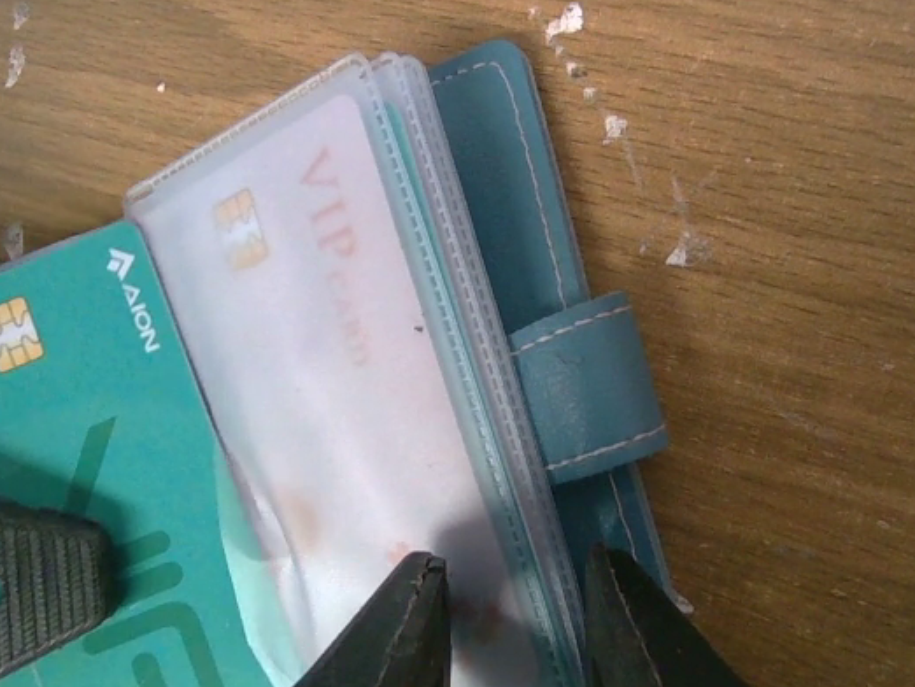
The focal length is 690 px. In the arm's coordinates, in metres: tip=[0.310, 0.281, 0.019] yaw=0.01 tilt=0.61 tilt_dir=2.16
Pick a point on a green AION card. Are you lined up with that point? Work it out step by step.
Green AION card: at (76, 440)
Going straight down, the gripper lands at: (519, 590)
Gap right in the picture ≈ -0.075 m
Gap up in the picture ≈ 0.021 m
Picture right, in the arm's axes = (cos(yaw), sin(yaw)) = (cos(0.01), sin(0.01)) = (1.000, 0.010)
Picture up, in the arm's axes = (-sin(yaw), cos(yaw)) = (-0.010, 1.000)
Move = gap right × picture right + gap up × picture up = -0.075 × (1.000, 0.010) + 0.021 × (-0.010, 1.000) = (-0.075, 0.020) m
Target = tip + move = (0.310, 0.281) + (-0.075, 0.020) = (0.235, 0.301) m
Length of the move = √((-0.075)² + 0.020²) = 0.078 m
Lined up (within 0.02 m)? 0.078 ≥ 0.02, so no
